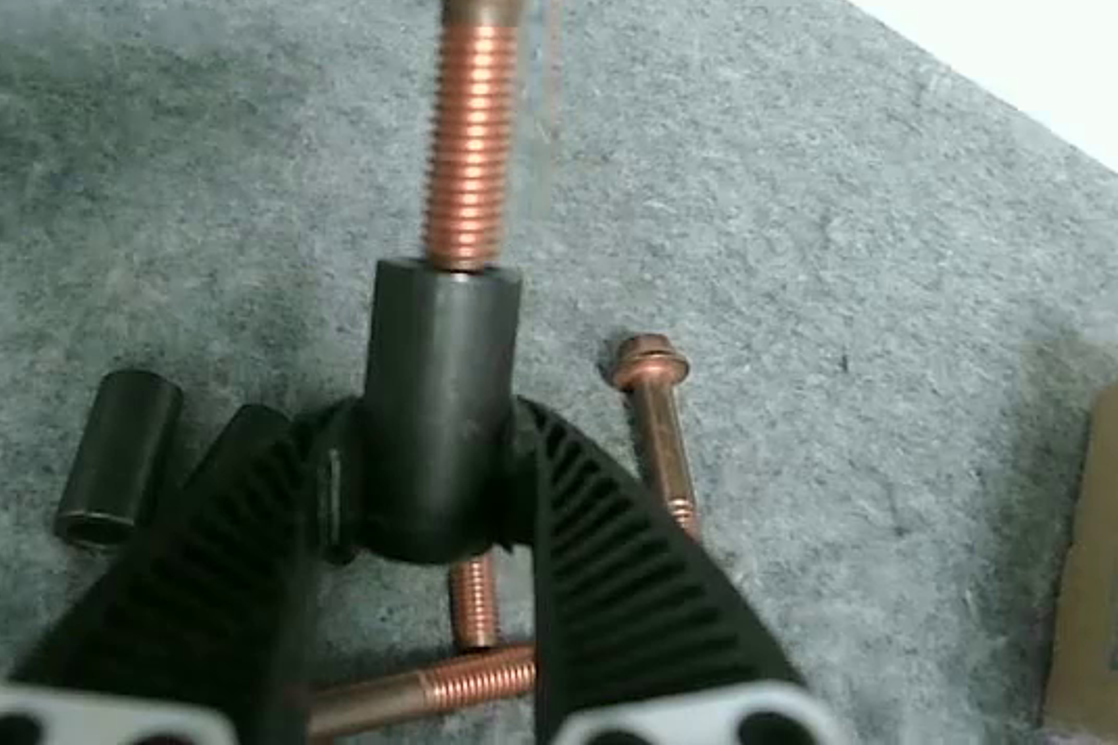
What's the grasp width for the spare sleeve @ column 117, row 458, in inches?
0.7
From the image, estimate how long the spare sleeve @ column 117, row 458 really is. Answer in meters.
0.036
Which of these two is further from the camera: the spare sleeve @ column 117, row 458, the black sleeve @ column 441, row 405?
spare sleeve
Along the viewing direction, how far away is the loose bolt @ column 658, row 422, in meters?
0.235
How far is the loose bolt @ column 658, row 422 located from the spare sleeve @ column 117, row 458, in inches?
5.0
